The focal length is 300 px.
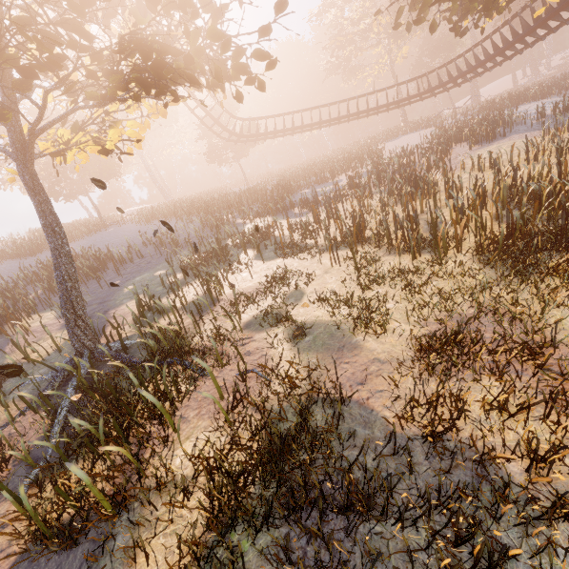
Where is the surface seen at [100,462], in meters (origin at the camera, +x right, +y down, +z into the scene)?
(-3.34, 3.23, 5.51)

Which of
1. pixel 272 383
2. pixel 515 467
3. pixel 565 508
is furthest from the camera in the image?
pixel 272 383

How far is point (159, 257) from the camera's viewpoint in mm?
16870

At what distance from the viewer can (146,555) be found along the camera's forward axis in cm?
372

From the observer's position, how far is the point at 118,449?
15.3 ft

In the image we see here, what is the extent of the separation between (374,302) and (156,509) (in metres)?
6.02

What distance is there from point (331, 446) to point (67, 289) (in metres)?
7.52

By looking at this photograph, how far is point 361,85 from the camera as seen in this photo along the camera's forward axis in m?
73.6

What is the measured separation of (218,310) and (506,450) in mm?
7915

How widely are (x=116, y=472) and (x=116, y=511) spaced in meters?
0.77

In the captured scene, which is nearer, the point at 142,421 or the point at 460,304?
the point at 142,421

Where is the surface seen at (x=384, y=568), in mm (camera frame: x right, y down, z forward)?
(1012, 2878, 3095)

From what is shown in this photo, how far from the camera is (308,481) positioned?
4.03 meters

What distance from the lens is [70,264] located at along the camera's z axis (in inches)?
310

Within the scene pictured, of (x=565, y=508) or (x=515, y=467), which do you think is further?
(x=515, y=467)

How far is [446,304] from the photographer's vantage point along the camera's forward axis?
6.63m

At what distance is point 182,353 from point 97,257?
12758 millimetres

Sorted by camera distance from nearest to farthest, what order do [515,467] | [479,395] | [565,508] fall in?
[565,508] → [515,467] → [479,395]

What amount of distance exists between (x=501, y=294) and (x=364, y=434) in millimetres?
4319

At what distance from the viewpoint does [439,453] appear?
3.84 metres

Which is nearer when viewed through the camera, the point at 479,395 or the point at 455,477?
the point at 455,477

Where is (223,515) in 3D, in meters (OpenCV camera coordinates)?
(-0.81, 3.05, 4.03)

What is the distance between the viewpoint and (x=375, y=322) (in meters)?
6.81
